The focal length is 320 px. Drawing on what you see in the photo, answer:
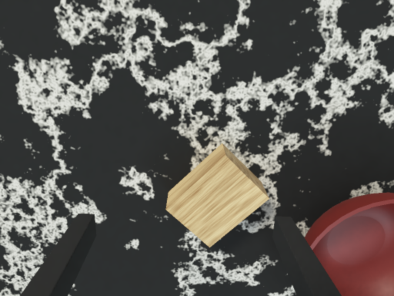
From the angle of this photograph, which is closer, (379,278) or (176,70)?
(176,70)

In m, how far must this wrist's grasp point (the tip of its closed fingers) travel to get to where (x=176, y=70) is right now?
0.118

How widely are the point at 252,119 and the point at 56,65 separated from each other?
0.463ft

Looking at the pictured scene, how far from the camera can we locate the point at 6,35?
0.209 meters

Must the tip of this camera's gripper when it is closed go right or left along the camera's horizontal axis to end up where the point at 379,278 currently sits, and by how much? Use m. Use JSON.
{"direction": "right", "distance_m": 0.159}

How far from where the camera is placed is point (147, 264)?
0.272 metres

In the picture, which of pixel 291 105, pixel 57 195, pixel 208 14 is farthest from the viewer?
pixel 57 195

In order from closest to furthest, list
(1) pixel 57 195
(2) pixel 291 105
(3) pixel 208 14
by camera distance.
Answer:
1. (3) pixel 208 14
2. (2) pixel 291 105
3. (1) pixel 57 195

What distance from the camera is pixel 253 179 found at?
229 mm

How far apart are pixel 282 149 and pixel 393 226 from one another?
0.116 metres

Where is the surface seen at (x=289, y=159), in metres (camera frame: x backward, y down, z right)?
(-0.241, 0.008, 0.071)

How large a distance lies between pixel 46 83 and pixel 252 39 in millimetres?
145

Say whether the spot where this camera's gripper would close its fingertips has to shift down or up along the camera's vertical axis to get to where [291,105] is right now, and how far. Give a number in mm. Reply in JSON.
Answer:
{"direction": "up", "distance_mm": 65}

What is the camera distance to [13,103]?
22.4cm

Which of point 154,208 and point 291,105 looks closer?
point 291,105

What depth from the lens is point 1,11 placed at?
20.4 cm

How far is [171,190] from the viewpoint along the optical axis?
0.807ft

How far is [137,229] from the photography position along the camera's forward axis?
0.853 feet

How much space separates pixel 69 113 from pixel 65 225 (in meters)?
0.094

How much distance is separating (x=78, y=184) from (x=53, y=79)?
0.261ft

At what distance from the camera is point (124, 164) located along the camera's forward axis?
24.1cm

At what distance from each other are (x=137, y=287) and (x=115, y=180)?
0.342 feet

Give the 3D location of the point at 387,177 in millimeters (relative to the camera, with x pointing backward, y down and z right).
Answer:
(-248, 23, 149)

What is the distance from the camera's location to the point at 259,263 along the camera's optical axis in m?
0.273

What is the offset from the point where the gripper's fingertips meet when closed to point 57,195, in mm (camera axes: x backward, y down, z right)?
(-108, 2, -104)

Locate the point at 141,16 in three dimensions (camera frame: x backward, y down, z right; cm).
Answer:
(-20.7, -8.6, -3.6)
